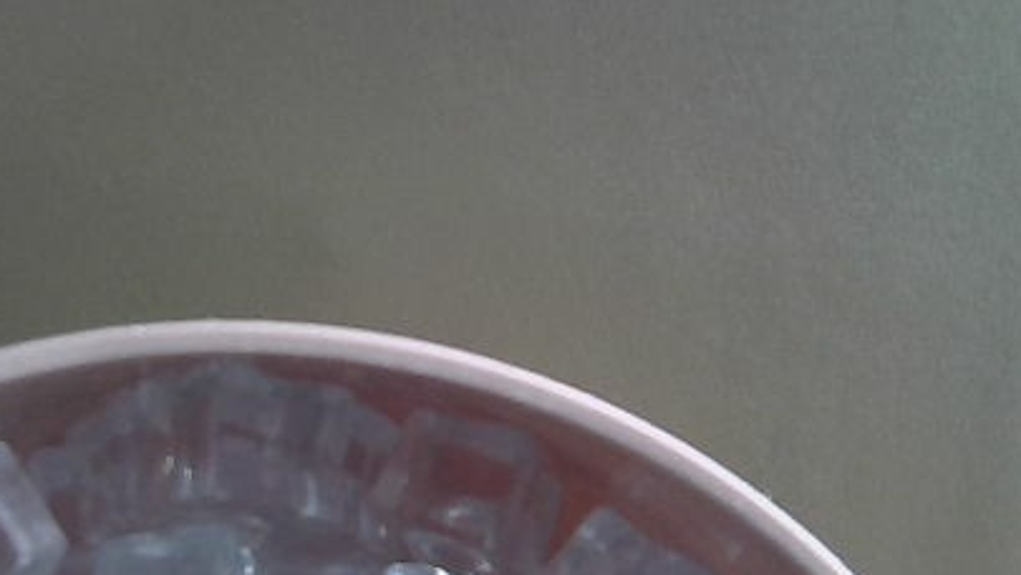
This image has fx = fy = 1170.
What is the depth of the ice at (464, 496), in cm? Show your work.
Physical size ≈ 2.8 cm
Edge pixels: (382, 476), (556, 518)
Apparent size = sqrt((556 - 382)^2 + (518 - 476)^2) = 179 px
Distance = focal length * physical size / apparent size = 1170 * 2.8 / 179 = 18.3 cm
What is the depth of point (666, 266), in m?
0.228
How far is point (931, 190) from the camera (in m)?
0.227
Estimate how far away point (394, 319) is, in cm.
22.9
